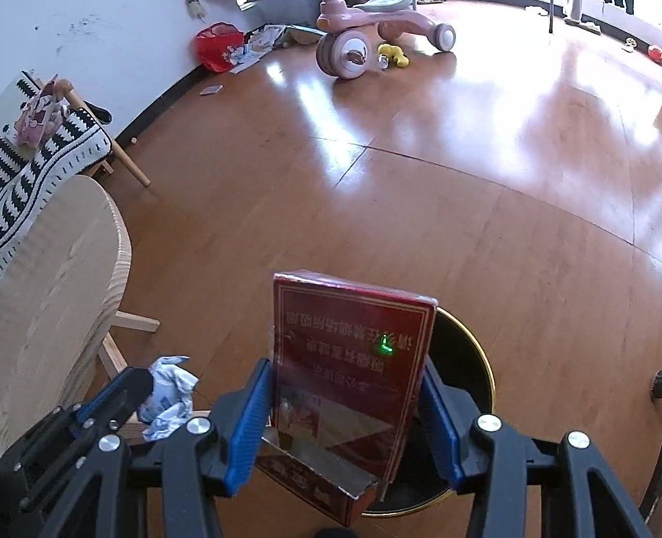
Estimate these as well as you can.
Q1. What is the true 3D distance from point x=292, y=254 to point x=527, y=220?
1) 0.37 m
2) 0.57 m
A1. 2) 0.57 m

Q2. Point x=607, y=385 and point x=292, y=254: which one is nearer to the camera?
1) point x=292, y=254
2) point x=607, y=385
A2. 2) point x=607, y=385

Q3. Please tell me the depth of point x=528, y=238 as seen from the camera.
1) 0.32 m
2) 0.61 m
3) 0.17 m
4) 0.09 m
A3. 2) 0.61 m

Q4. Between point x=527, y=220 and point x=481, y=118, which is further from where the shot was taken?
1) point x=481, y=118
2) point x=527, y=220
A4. 1) point x=481, y=118

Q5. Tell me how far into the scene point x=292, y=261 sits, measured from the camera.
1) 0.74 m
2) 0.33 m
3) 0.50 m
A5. 1) 0.74 m

